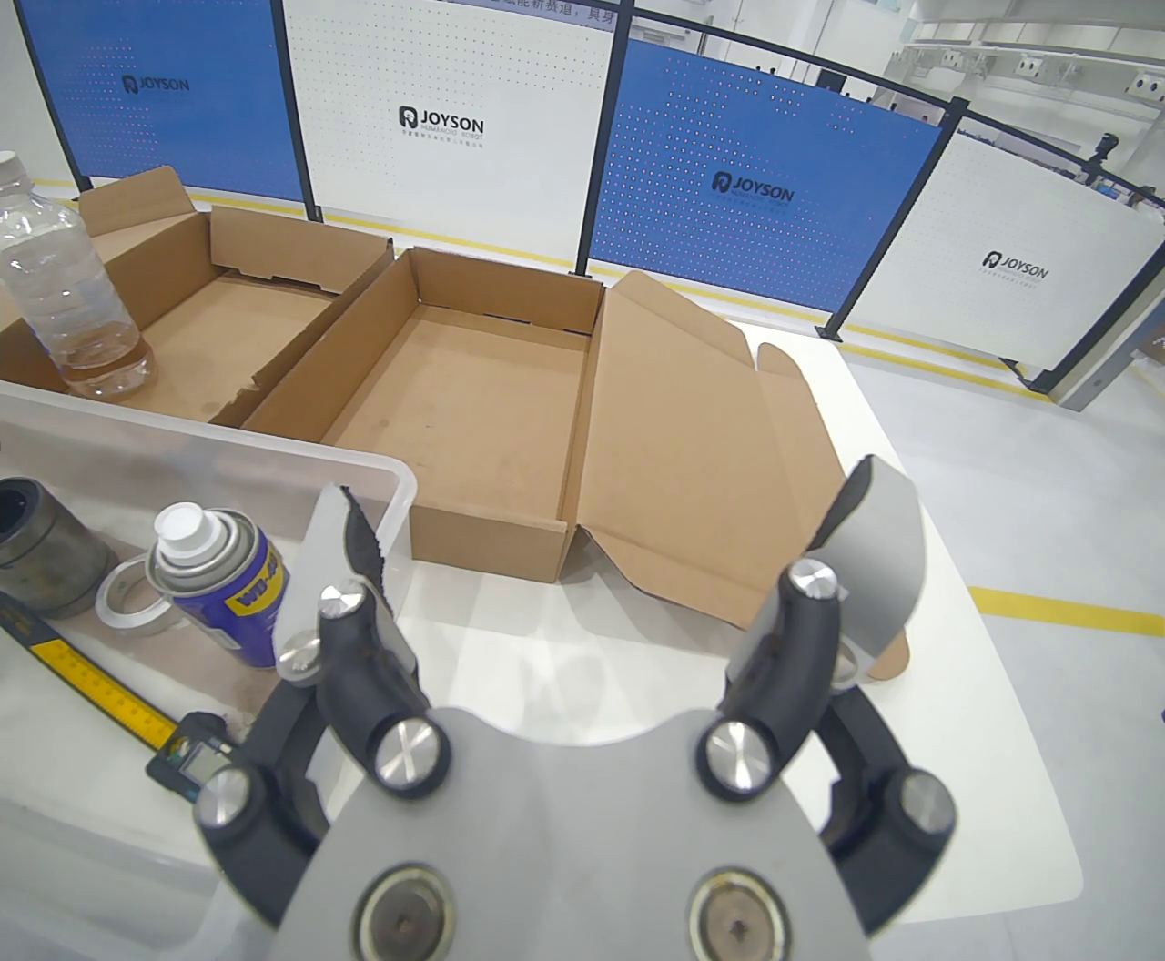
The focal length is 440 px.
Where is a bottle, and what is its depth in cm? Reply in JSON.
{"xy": [106, 369], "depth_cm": 32.2}
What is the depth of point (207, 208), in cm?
224.5
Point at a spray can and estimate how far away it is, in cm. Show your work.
Pixel: (212, 561)
Edges: (191, 618), (263, 534)
Size in pixels = sqrt((263 - 191)^2 + (618 - 534)^2) = 111 px
True size ≈ 4.5 cm
Depth = focal length * true size / size in pixels = 440 * 4.5 / 111 = 17.8 cm
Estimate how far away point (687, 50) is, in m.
1.742
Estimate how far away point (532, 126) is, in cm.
193.8
